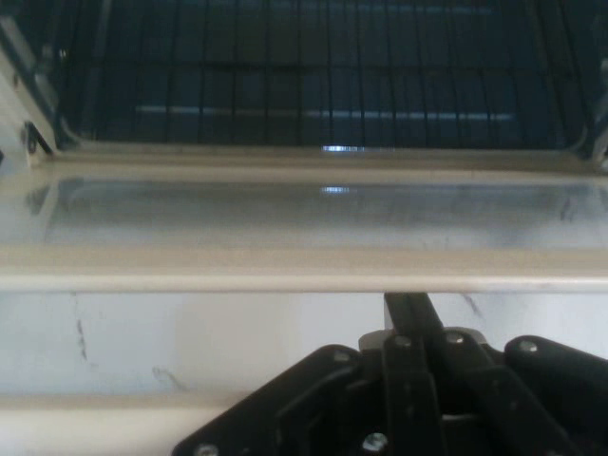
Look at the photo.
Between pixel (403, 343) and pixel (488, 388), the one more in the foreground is pixel (488, 388).
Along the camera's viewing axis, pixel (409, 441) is ten centimetres out.
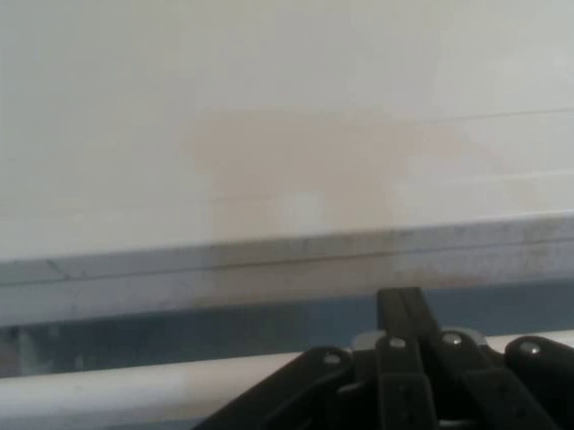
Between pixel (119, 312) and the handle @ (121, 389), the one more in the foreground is the handle @ (121, 389).
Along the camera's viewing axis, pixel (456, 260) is twenty-five centimetres out.
